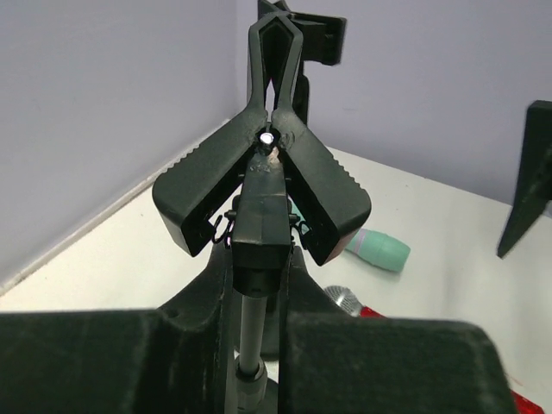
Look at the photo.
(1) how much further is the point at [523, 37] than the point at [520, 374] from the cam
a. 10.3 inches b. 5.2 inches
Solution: b.
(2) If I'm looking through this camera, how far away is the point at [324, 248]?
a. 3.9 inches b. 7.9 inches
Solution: a.
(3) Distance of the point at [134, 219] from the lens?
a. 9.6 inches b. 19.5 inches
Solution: b.
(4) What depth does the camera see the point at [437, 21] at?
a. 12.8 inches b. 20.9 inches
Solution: b.
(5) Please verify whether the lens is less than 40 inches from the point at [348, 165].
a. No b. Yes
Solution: b.
